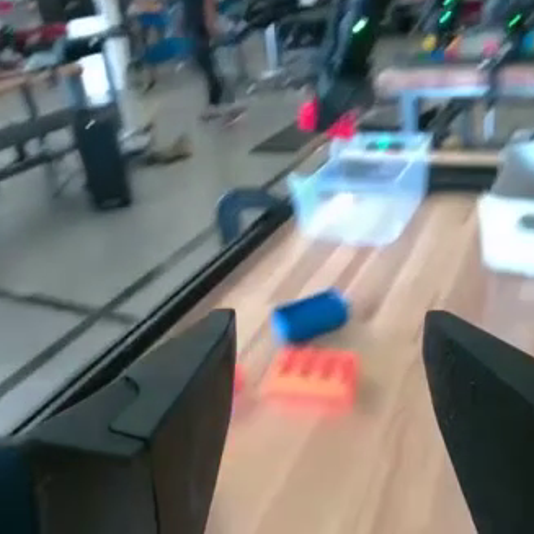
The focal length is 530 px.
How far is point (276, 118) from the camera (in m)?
5.143
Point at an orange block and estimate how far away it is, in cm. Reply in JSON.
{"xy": [311, 378], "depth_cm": 39.8}
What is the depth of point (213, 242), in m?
2.782
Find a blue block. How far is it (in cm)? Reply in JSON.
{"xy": [311, 315], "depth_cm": 47.1}
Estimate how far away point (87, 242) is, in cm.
302.3
